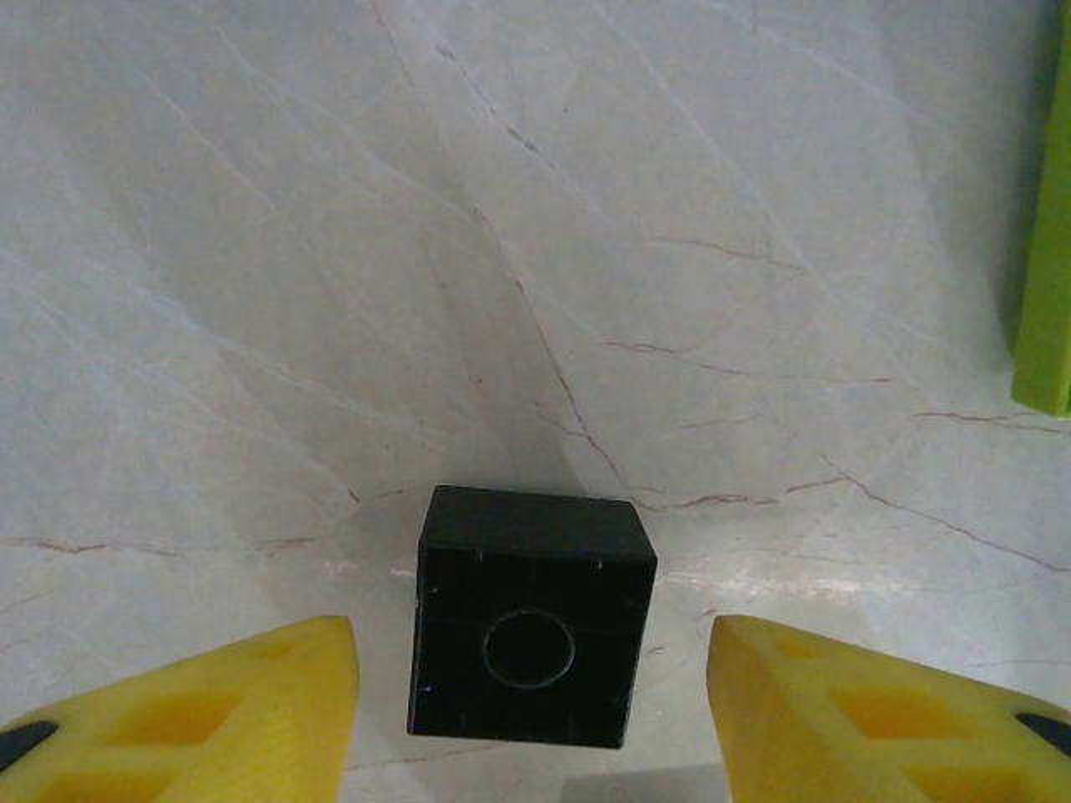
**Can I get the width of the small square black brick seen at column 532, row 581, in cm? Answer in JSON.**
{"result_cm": 3.1}

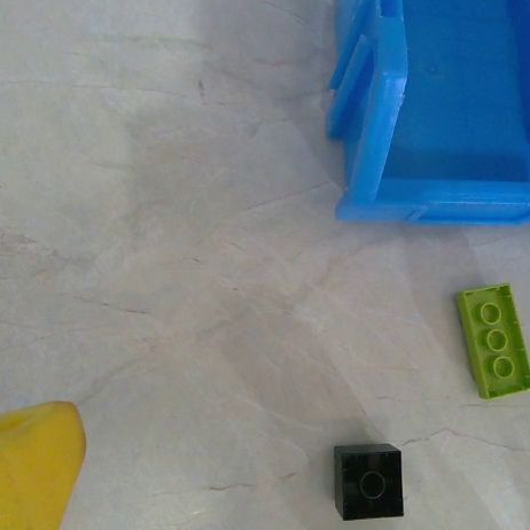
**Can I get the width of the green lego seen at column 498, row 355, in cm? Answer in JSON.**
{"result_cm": 3.3}

